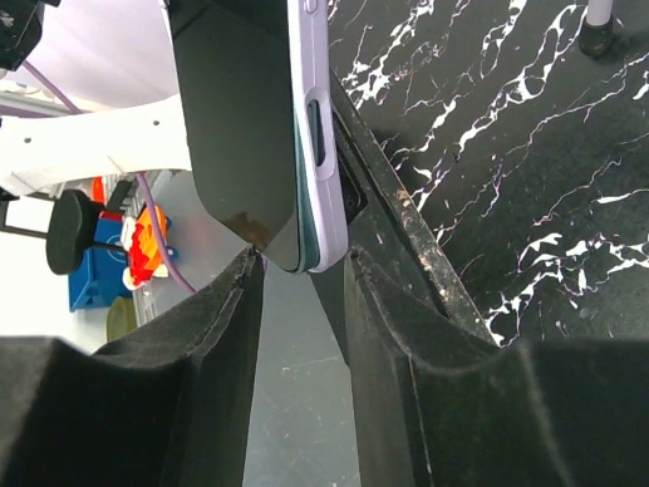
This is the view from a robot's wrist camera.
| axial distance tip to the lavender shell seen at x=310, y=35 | 2.4 centimetres. |
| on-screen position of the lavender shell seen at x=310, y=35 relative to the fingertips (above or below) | Above. |
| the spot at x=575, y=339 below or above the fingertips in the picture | Below. |
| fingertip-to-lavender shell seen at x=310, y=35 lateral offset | Right 0.2 centimetres. |
